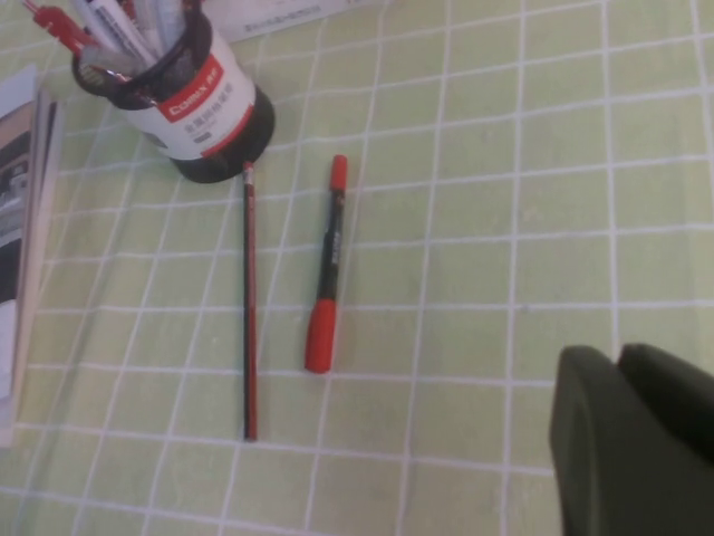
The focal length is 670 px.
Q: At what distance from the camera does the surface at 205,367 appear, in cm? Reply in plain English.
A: From the lens, the surface at 205,367 is about 39.8 centimetres away.
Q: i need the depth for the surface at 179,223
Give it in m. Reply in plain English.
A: In this image, the depth of the surface at 179,223 is roughly 0.463 metres.
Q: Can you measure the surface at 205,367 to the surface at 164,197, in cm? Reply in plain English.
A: The 3D distance between the surface at 205,367 and the surface at 164,197 comes to 14.6 centimetres.
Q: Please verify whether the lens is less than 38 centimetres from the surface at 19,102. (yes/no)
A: no
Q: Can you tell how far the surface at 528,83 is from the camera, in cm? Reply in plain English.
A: From where the picture was taken, the surface at 528,83 is about 40.2 centimetres away.
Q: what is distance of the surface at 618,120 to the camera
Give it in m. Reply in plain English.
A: In camera coordinates, the surface at 618,120 has a depth of 0.367 metres.
